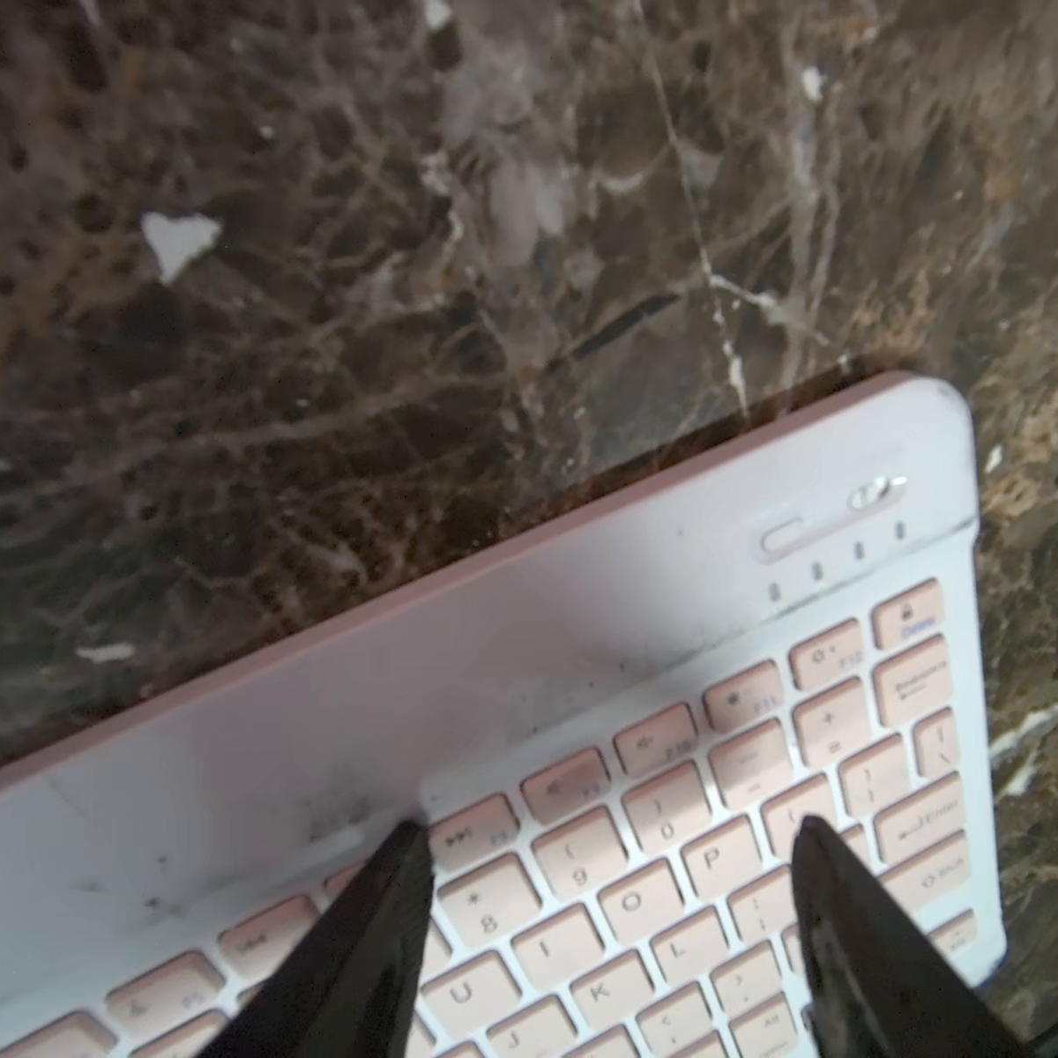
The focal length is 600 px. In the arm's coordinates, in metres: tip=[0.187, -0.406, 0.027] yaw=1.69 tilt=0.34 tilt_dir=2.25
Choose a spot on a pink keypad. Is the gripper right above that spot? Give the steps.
Pink keypad: pixel (596, 643)
Where the gripper would land: (596, 819)
Offset right in the picture ≈ 0.000 m
Offset up in the picture ≈ 0.032 m
Picture right, in the arm's axes = (cos(yaw), sin(yaw)) = (cos(1.69), sin(1.69)) = (-0.119, 0.993)
Picture up, in the arm's axes = (-sin(yaw), cos(yaw)) = (-0.993, -0.119)
Move = offset right × picture right + offset up × picture up = 0.000 × (-0.119, 0.993) + 0.032 × (-0.993, -0.119) = (-0.032, -0.004) m
Goal = tip + move = (0.187, -0.406) + (-0.032, -0.004) = (0.155, -0.410) m
Distance to move = √((-0.032)² + (-0.004)²) = 0.032 m
Lined up (within 0.02 m)? 0.032 ≥ 0.02, so no
